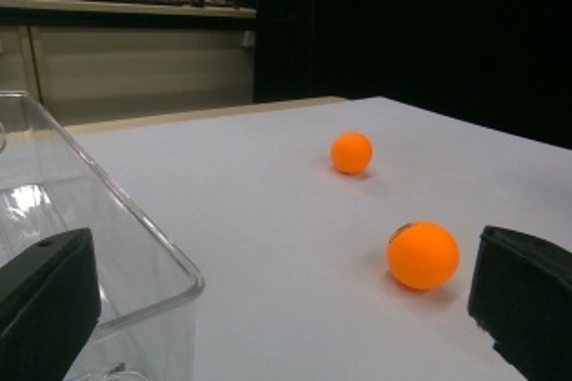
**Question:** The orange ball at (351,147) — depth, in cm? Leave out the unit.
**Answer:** 37.0

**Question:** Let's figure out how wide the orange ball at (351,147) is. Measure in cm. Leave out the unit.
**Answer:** 3.7

